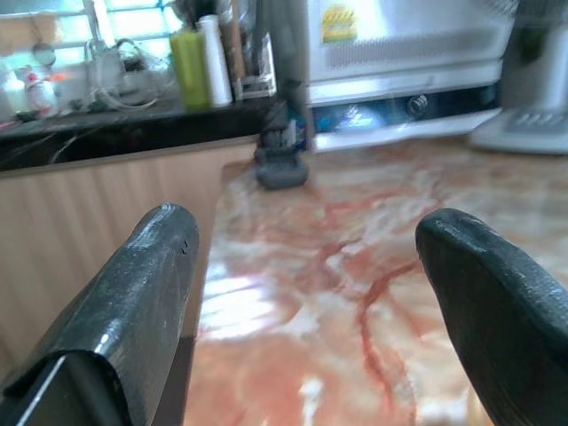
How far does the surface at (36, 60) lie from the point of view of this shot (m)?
1.211
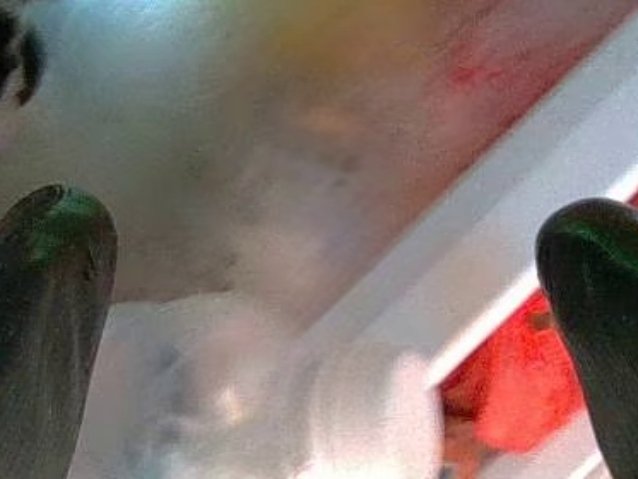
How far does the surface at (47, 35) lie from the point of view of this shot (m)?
0.336
